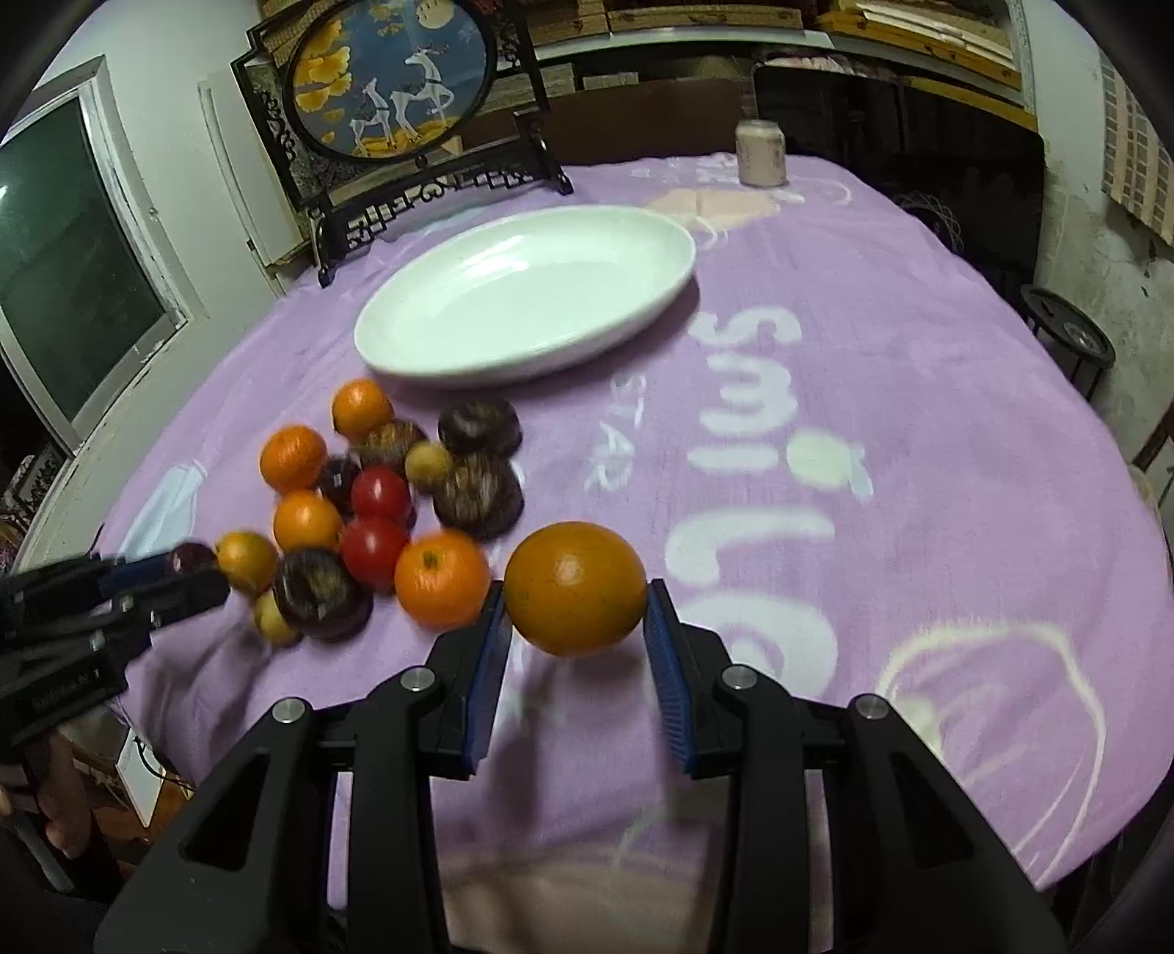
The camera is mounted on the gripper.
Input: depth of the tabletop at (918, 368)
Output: 19.9 cm.
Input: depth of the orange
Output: 10.0 cm.
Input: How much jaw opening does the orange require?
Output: 3.5 cm.
